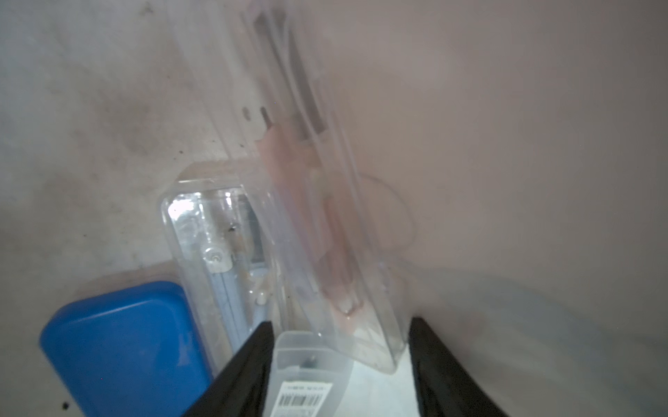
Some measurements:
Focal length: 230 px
Which way and how far, horizontally and vertically, to line the fingers up with the blue case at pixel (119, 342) in mm? No need to be exact. Return JSON. Positive means right and up. Answer: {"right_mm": -113, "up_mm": -26}
what is distance of the blue case to the camera
Measure in mm. No need to be exact. Return JSON. Answer: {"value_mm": 122}
